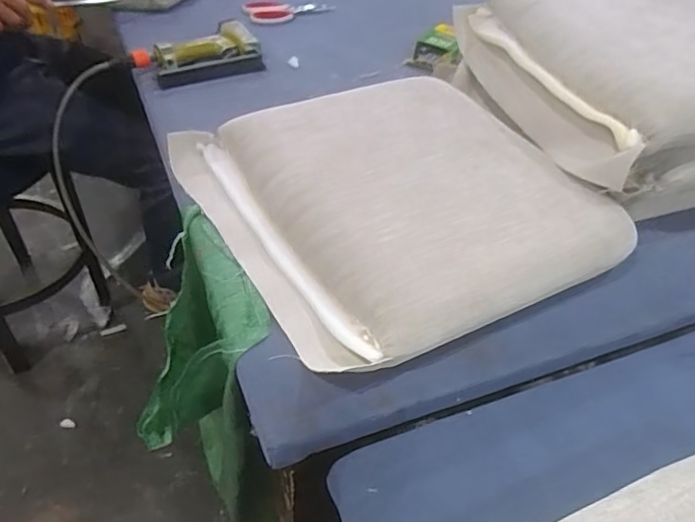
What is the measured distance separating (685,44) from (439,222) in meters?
0.421

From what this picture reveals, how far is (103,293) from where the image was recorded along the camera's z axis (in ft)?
5.366

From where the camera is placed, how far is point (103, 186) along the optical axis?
1923mm

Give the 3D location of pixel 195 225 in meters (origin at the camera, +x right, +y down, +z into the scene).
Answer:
(-0.181, -0.039, 0.682)

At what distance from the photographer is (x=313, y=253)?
0.611m

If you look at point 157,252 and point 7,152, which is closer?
point 7,152

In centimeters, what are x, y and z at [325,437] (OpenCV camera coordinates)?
(-1.9, 16.3, 49.2)

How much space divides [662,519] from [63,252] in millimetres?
1767

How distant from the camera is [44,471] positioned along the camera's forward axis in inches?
48.30

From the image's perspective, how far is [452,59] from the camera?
0.995 metres

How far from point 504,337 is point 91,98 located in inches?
37.53

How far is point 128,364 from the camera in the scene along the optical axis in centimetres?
145.4

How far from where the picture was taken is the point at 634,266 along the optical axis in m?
0.664

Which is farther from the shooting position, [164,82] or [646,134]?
[164,82]

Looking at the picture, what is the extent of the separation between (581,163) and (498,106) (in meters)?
0.222

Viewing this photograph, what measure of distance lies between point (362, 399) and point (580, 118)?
1.497ft

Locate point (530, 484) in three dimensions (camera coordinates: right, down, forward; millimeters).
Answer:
(173, 212, 493)

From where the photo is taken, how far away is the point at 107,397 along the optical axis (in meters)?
1.362

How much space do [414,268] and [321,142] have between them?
24.7 cm

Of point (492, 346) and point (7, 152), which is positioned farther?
point (7, 152)

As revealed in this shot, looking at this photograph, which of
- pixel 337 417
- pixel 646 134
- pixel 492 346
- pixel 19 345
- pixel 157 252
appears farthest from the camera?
pixel 157 252

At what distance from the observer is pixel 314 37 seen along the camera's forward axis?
1.199m

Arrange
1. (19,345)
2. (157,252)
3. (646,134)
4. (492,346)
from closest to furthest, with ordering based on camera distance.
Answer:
(492,346)
(646,134)
(19,345)
(157,252)
